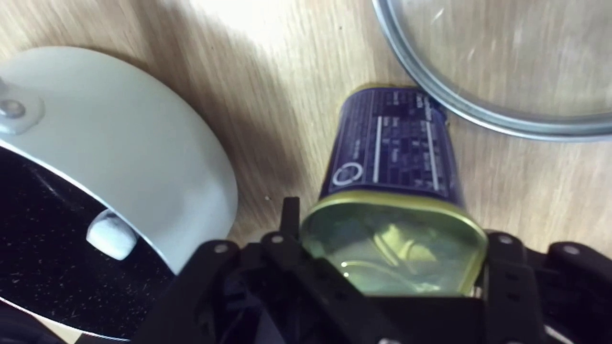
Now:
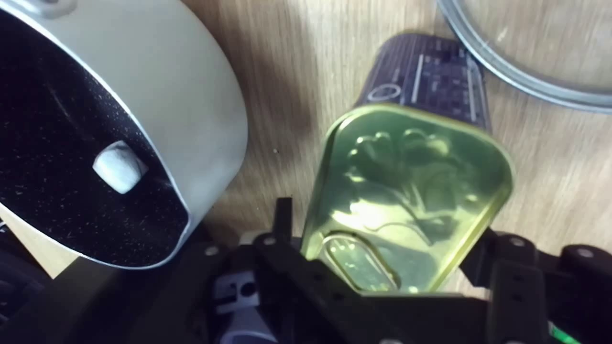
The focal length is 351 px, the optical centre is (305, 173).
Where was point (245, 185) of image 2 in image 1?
[242, 231]
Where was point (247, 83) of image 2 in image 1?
[228, 140]
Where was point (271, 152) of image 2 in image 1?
[263, 200]
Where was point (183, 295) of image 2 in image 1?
on the gripper
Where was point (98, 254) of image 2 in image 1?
[106, 330]
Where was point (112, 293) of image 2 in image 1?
out of view
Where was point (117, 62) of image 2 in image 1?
[95, 160]
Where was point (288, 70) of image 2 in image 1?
[267, 123]
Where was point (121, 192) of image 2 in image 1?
[119, 258]
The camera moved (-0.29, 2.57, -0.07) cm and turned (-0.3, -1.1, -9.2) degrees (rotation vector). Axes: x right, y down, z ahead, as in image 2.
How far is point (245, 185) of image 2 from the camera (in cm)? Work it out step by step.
Same point in image 1: (242, 231)
Lens distortion: small
Corrected for the turn = (242, 231) rotated by (0.3, 1.1, 9.2) degrees = (241, 219)
Parallax in y = 219 - 185 = 34 px
Pixels from centre = 219 - 173 = 46 px
Depth = (focal length * move down - pixels from centre * move ahead) / parallax = (351 * 2.57 - 46 * (-0.07)) / 34 = (902.07 - (-3.22)) / 34 = 905.29 / 34 = 26.6 cm
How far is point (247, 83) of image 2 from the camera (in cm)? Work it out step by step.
Same point in image 1: (228, 140)
Lens distortion: small
Corrected for the turn = (228, 140) rotated by (0.3, 1.1, 9.2) degrees = (241, 127)
Parallax in y = 127 - 83 = 44 px
Pixels from centre = 127 - 173 = -46 px
Depth = (focal length * move down - pixels from centre * move ahead) / parallax = (351 * 2.57 - (-46) * (-0.07)) / 44 = (902.07 - 3.22) / 44 = 898.85 / 44 = 20.4 cm
